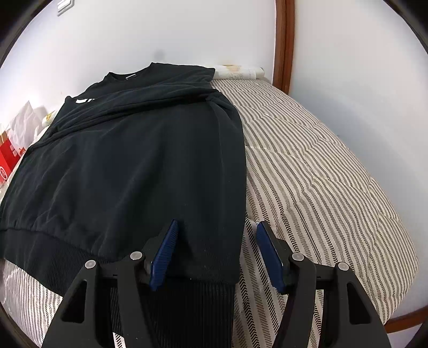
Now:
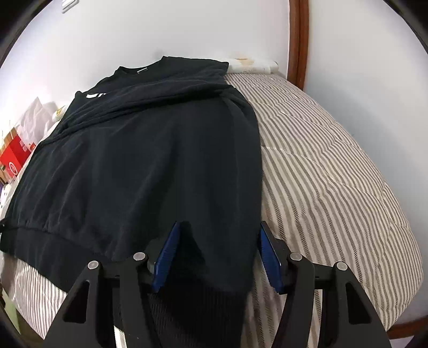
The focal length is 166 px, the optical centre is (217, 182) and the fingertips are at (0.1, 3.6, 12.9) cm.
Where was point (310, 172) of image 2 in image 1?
[294, 169]
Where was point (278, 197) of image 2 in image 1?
[263, 192]
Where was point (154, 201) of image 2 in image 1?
[142, 198]
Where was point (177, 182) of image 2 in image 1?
[164, 181]
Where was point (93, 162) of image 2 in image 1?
[82, 164]
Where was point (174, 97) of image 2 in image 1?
[162, 101]
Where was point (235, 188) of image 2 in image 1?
[220, 184]
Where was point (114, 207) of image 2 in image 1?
[102, 205]
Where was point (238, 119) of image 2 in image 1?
[223, 121]
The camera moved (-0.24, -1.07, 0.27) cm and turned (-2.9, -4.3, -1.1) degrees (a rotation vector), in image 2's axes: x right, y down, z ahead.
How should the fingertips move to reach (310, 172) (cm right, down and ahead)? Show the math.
Match in image 1: (294, 169)
Lens distortion: noticeable, but triangulation still works here
With the camera's turn undone = (294, 169) rotated by (2.9, 4.3, 1.1) degrees = (311, 161)
Shift in y = 161 - 172 = -11 px
Pixels from centre = 161 - 182 = -21 px
Depth = (focal length × move down - pixels from centre × move ahead) / shift = (166 × (-1.07) - (-21) × 0.27) / (-11) = (-177.62 - (-5.67)) / (-11) = -171.95 / (-11) = 15.6 cm
Right of the camera ≈ 9.9 cm
Down from the camera ≈ -1.1 cm
From the fingertips = (right, down, depth) - fingertips = (9.9, -1.1, 15.6) - (0.1, 3.6, 12.9) = (9.8, -4.7, 2.7) cm
Is that point where the fingertips would close? no
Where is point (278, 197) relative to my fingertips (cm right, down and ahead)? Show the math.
Match in image 1: (263, 192)
Lens distortion: small
With the camera's turn undone = (263, 192) rotated by (2.9, 4.3, 1.1) degrees = (276, 185)
Shift in y = 185 - 197 = -12 px
Pixels from centre = 185 - 182 = 3 px
Depth = (focal length × move down - pixels from centre × move ahead) / shift = (166 × (-1.07) - 3 × 0.27) / (-12) = (-177.62 - 0.81) / (-12) = -178.43 / (-12) = 14.9 cm
Right of the camera ≈ 5.8 cm
Down from the camera ≈ 1.4 cm
From the fingertips = (right, down, depth) - fingertips = (5.8, 1.4, 14.9) - (0.1, 3.6, 12.9) = (5.7, -2.2, 2.0) cm
Is that point where the fingertips would close? no
